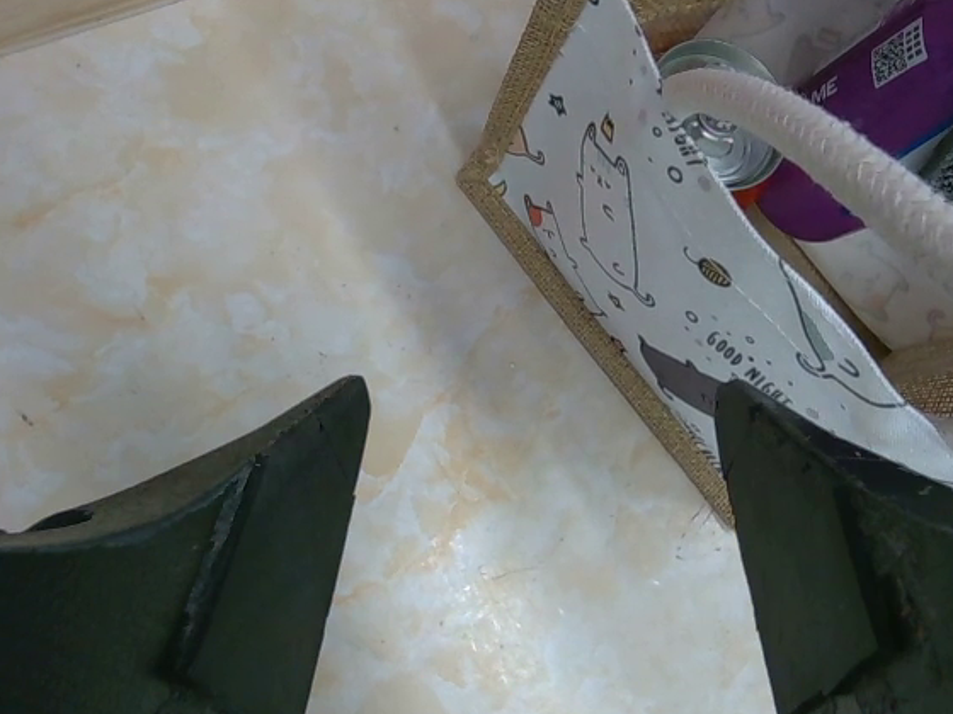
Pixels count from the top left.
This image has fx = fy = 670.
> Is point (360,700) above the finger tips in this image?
no
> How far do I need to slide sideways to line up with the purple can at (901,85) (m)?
right by 0.10 m
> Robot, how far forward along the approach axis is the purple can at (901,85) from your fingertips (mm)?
94 mm
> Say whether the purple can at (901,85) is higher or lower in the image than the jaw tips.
higher
